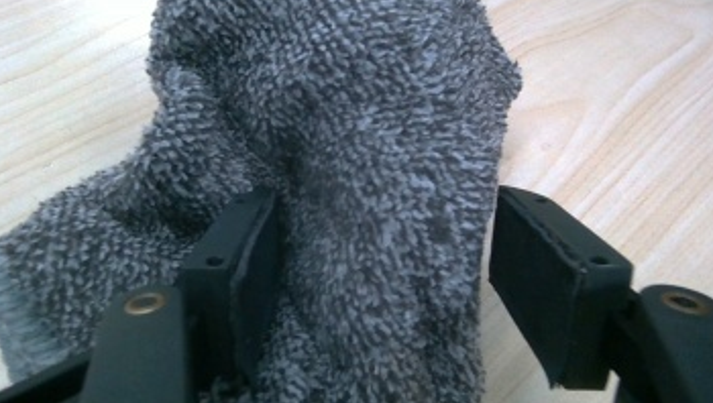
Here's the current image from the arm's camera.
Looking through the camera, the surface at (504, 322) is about 12.4 cm away.
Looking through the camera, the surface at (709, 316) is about 6.3 cm away.
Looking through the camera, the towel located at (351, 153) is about 8.4 cm away.
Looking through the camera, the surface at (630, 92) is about 16.9 cm away.
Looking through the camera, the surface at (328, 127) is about 8.7 cm away.
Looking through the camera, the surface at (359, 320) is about 7.8 cm away.
